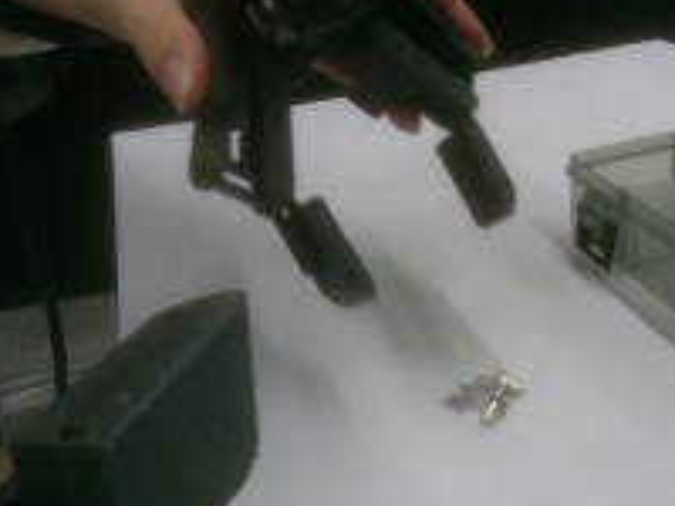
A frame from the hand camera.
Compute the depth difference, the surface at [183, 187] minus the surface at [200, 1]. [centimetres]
23.3 cm.
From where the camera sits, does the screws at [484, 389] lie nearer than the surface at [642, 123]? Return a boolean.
True
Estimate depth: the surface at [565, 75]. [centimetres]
59.4 cm.
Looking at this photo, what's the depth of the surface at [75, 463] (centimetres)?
6.5 cm.
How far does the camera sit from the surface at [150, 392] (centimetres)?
7.3 cm.
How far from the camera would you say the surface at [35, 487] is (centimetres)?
6.7 cm.
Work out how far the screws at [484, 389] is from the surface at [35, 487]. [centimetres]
22.1 cm.
